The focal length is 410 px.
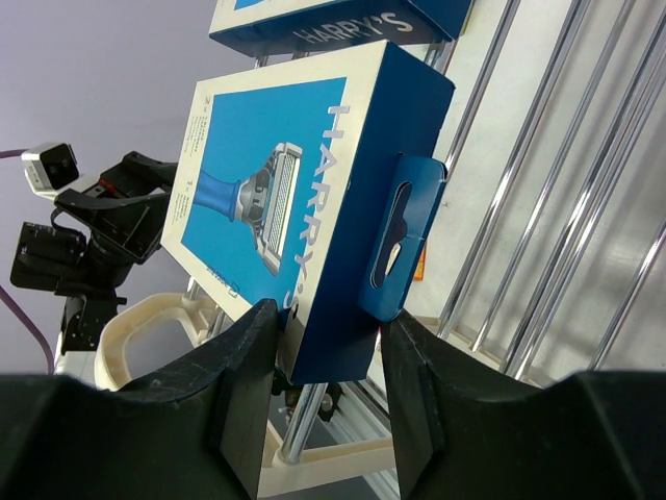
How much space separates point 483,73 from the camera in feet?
1.113

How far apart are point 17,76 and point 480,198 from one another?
2.308 feet

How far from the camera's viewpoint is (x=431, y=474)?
0.065 metres

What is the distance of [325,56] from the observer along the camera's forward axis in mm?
146

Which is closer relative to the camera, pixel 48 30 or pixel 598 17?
pixel 598 17

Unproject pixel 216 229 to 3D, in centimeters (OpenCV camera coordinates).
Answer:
(-5.7, -1.0, 20.6)

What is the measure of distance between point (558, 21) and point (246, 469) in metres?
0.593

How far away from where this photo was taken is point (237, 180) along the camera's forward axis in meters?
0.194

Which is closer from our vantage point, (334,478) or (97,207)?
(334,478)

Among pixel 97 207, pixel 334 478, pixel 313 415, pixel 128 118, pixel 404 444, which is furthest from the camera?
pixel 128 118

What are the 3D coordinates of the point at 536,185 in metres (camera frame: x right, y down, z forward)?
(0.241, -0.074, 0.478)

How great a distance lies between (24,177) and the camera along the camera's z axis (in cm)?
65.7

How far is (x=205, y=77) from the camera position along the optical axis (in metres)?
0.761

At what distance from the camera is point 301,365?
0.132 metres

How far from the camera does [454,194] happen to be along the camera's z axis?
0.567 metres

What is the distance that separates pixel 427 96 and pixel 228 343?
0.095 metres

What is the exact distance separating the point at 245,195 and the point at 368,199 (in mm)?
76

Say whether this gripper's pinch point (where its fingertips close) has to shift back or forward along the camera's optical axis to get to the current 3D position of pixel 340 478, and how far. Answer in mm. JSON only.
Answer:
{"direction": "forward", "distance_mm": 59}

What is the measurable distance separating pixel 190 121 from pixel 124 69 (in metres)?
0.538

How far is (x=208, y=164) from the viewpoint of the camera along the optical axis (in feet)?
0.753

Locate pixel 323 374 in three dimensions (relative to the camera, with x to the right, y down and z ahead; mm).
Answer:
(-3, 42, 137)

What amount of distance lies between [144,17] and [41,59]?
17.3 cm

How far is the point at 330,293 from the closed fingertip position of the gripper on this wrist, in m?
0.019

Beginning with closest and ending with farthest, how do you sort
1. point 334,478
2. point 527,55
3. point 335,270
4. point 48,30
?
point 335,270 < point 334,478 < point 527,55 < point 48,30

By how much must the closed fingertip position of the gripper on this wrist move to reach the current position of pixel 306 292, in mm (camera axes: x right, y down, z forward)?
(-5, -5, -17)

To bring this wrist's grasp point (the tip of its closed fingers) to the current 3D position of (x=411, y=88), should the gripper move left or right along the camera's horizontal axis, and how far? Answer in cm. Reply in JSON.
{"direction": "right", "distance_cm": 2.8}
